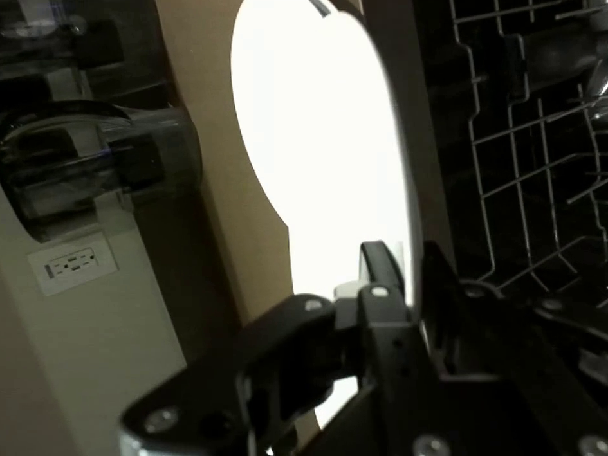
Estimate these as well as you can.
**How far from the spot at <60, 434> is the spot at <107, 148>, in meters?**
0.509 m

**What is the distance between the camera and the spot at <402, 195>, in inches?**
5.4 in

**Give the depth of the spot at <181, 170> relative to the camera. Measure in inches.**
28.3 in

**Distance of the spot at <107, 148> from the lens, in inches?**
26.0 in

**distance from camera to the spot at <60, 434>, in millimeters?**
816 mm

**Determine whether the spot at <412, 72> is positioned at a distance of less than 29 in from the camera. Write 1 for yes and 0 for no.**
1

